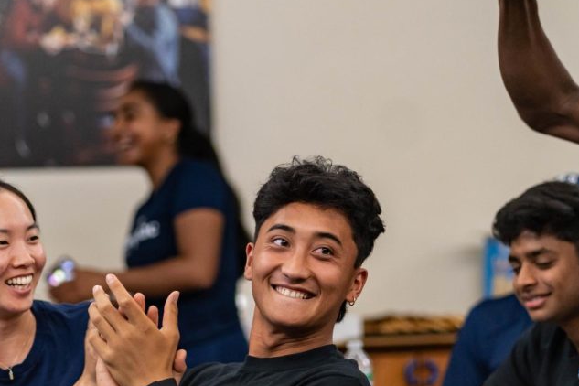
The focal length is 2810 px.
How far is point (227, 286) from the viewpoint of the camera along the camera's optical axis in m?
8.54

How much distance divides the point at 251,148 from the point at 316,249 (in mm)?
5994

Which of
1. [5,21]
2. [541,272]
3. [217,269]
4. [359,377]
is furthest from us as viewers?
[5,21]

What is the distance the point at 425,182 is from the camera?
1112 centimetres

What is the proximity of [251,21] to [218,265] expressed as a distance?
2.48 metres

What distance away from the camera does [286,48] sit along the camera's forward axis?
10.8 m

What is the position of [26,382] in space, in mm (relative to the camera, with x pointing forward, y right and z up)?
(4957, -463, -335)

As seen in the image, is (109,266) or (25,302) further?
(109,266)

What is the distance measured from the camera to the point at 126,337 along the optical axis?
14.0 feet

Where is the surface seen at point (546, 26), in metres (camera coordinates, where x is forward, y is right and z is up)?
(11.56, 1.05, 0.68)

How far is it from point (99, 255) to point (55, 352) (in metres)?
5.30

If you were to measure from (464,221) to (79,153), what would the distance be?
5.51 feet

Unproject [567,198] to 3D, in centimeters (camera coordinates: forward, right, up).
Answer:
(635, 63, -1)

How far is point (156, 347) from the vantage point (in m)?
4.26

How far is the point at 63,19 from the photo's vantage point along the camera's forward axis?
10354mm

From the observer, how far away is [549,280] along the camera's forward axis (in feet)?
20.0

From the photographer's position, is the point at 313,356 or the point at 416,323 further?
the point at 416,323

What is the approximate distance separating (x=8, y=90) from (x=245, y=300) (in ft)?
5.11

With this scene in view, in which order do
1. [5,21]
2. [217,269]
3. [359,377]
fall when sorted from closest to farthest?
1. [359,377]
2. [217,269]
3. [5,21]

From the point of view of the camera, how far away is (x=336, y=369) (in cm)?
450

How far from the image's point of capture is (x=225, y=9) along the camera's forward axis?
10710 mm

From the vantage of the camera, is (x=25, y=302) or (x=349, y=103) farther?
(x=349, y=103)

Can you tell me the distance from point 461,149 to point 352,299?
6366 mm
